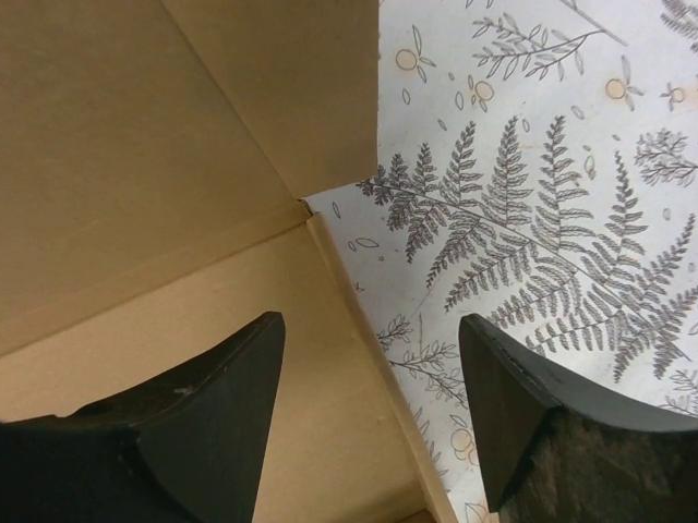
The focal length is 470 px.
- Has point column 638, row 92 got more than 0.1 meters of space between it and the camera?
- yes
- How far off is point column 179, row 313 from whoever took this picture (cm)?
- ~19.1 centimeters
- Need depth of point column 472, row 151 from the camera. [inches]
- ~7.5 inches
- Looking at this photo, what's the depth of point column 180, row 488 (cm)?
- ~7.3 centimeters
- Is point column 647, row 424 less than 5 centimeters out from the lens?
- no
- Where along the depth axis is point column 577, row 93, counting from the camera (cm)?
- ~19.0 centimeters
